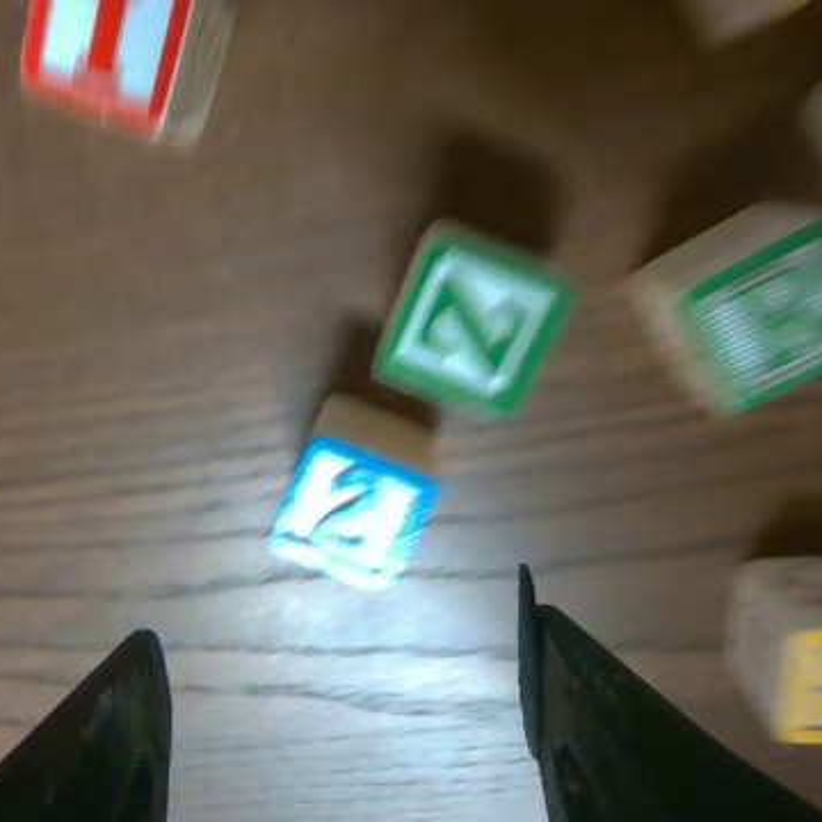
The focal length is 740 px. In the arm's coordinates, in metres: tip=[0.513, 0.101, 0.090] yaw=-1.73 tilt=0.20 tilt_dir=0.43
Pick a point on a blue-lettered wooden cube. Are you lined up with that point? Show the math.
Blue-lettered wooden cube: pixel (355, 517)
Spot straight below the gripper: (359, 491)
Error right in the picture ≈ -0.001 m
Error up in the picture ≈ -0.006 m
Picture right, in the arm's axes = (cos(yaw), sin(yaw)) = (cos(-1.73), sin(-1.73)) = (-0.159, -0.987)
Picture up, in the arm's axes = (-sin(yaw), cos(yaw)) = (0.987, -0.159)
Move = error right × picture right + error up × picture up = -0.001 × (-0.159, -0.987) + (-0.006) × (0.987, -0.159) = (-0.006, 0.002) m
Goal = tip + move = (0.513, 0.101) + (-0.006, 0.002) = (0.507, 0.103) m
Distance to move = √((-0.006)² + 0.002²) = 0.006 m
Lined up (within 0.02 m)? 0.006 < 0.02, so yes
